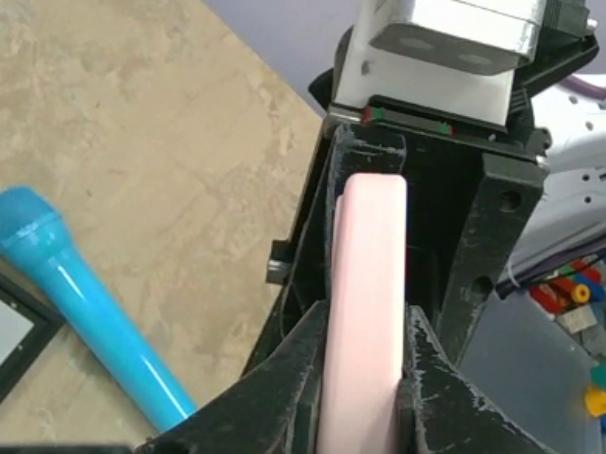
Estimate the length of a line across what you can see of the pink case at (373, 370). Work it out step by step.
Real span ~ 1.2 cm
Edges: (325, 367), (402, 372)
Apparent span = sqrt((402 - 325)**2 + (372 - 367)**2) = 77 px
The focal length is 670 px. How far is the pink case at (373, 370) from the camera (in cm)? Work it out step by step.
Depth = focal length * real span / apparent span = 670 * 1.2 / 77 = 10.4 cm
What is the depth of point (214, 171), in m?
0.666
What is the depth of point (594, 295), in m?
1.060
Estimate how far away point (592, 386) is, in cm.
98.3
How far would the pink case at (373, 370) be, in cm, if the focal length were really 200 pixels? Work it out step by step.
Depth = focal length * real span / apparent span = 200 * 1.2 / 77 = 3.1 cm
